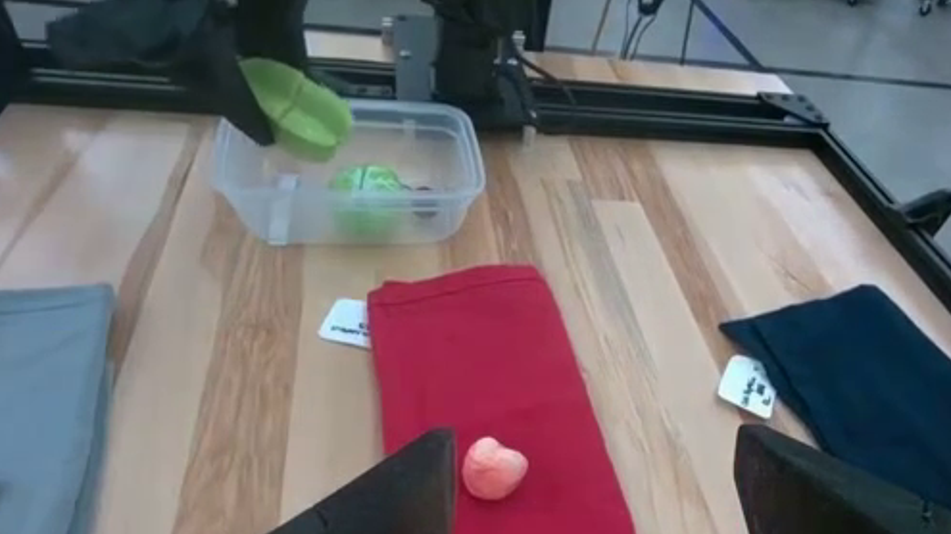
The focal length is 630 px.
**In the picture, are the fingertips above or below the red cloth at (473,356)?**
below

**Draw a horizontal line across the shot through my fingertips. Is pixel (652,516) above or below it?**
below

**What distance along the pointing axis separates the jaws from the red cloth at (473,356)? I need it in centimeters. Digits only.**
24.8

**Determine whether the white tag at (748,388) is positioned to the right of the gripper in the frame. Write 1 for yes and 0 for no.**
1

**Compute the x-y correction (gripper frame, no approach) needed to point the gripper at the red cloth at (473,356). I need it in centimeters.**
left 4.9, down 8.3

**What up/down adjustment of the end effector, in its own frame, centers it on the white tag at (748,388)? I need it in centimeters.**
down 11.4

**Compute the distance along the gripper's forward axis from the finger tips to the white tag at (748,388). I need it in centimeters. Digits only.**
26.9

